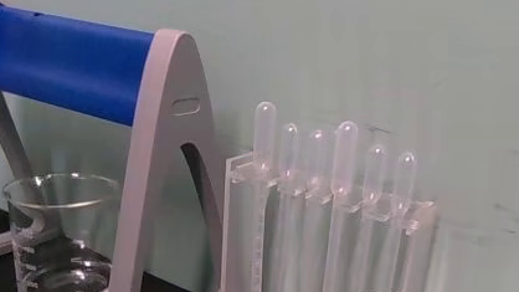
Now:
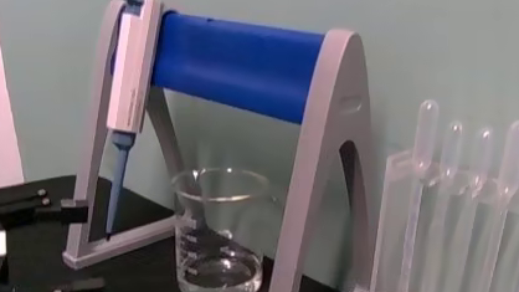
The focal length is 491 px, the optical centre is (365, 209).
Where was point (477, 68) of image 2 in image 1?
[318, 72]
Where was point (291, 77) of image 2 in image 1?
[121, 77]
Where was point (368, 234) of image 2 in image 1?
[222, 237]
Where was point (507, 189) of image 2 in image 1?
[341, 189]
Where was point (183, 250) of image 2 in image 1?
[21, 263]
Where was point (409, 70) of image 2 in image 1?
[255, 72]
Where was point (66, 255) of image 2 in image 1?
out of view
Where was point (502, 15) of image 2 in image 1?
[337, 20]
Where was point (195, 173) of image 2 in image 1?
[38, 179]
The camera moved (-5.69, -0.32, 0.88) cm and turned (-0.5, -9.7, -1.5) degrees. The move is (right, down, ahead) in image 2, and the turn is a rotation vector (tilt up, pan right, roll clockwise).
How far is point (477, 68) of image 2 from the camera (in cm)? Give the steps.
Same point in image 1: (318, 72)
Lens distortion: small
With the camera's turn undone = (318, 72) rotated by (0.5, 9.7, 1.5) degrees = (405, 67)
Disparity in x = 405 − 477 = -72 px
Pixels from centre = 405 − 365 = 40 px
Depth = (focal length × move right − pixels from centre × move ahead) ÷ disparity = (491 × (-5.69) − 40 × 0.88) ÷ (-72) = (-2793.79 − 35.2) ÷ (-72) = -2828.99 ÷ (-72) = 39.3 cm
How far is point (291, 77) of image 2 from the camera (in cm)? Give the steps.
Same point in image 1: (121, 77)
Lens distortion: small
With the camera's turn undone = (121, 77) rotated by (0.5, 9.7, 1.5) degrees = (220, 76)
Disparity in x = 220 − 291 = -71 px
Pixels from centre = 220 − 365 = -145 px
Depth = (focal length × move right − pixels from centre × move ahead) ÷ disparity = (491 × (-5.69) − (-145) × 0.88) ÷ (-71) = (-2793.79 − (-127.6)) ÷ (-71) = -2666.19 ÷ (-71) = 37.6 cm
